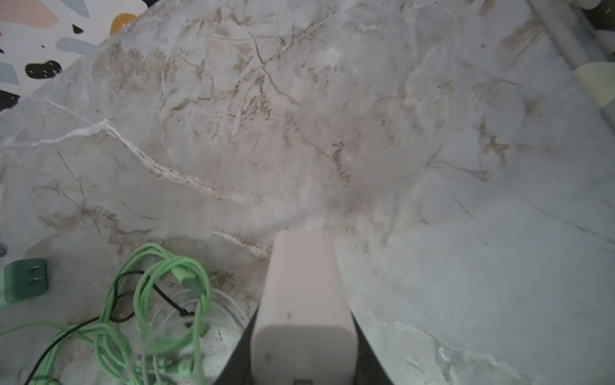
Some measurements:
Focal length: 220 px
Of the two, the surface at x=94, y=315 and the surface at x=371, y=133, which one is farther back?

surface at x=94, y=315

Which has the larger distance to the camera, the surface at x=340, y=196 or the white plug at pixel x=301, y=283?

surface at x=340, y=196

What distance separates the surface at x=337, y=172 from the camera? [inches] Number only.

7.1

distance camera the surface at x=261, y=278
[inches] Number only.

7.3

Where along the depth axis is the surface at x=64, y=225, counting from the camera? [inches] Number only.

10.3

